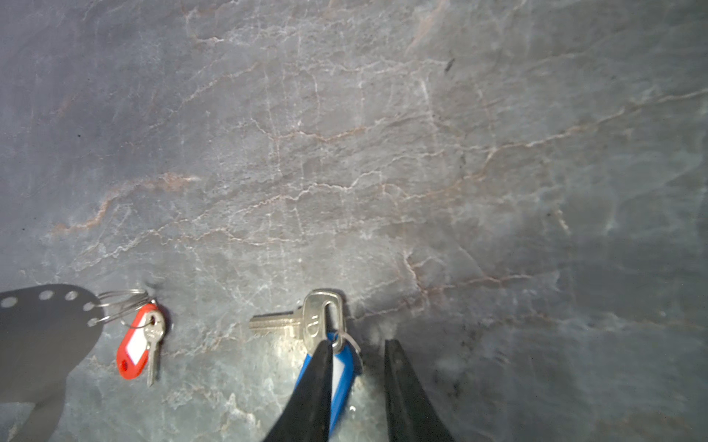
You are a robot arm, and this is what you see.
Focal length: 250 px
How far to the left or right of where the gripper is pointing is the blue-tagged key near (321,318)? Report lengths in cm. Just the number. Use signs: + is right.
-1.5
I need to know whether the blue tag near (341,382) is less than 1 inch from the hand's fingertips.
Yep
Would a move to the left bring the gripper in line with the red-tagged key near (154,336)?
Yep
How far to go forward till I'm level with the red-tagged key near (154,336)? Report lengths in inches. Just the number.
1.6
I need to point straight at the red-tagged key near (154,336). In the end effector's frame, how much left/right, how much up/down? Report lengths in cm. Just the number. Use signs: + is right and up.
[-12.0, -4.1]
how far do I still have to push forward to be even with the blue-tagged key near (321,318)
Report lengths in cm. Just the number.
1.6
